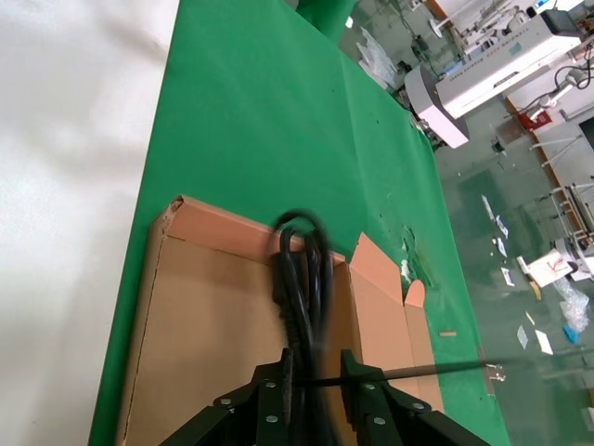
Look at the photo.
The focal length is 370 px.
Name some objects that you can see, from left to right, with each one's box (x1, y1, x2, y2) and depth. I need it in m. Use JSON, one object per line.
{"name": "brown cardboard box", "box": [117, 196, 443, 446], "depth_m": 0.285}
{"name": "clear plastic bag", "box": [356, 28, 396, 88], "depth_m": 3.011}
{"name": "white paper piece", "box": [517, 325, 528, 350], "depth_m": 2.805}
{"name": "white paper piece", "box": [528, 249, 573, 288], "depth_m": 3.213}
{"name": "white paper piece", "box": [535, 330, 553, 355], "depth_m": 3.051}
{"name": "clear plastic bag", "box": [553, 277, 589, 333], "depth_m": 3.860}
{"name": "blue plastic object", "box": [563, 325, 579, 344], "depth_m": 3.496}

